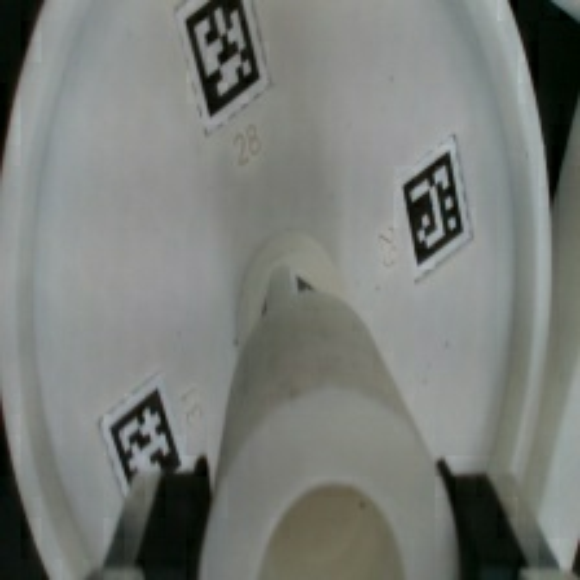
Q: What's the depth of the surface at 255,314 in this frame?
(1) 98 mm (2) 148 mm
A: 2
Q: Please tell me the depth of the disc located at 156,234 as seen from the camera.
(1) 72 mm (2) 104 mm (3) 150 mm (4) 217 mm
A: 3
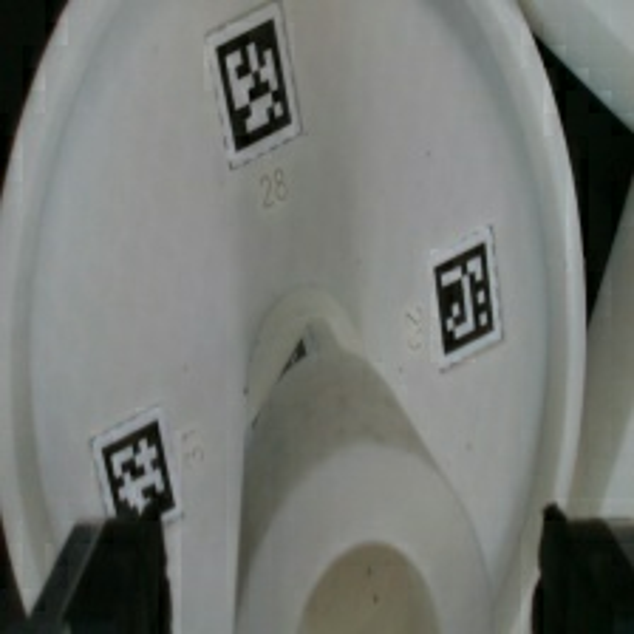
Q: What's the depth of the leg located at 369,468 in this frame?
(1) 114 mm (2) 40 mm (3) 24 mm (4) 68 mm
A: 4
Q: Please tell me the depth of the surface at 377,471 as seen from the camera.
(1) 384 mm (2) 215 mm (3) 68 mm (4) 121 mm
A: 3
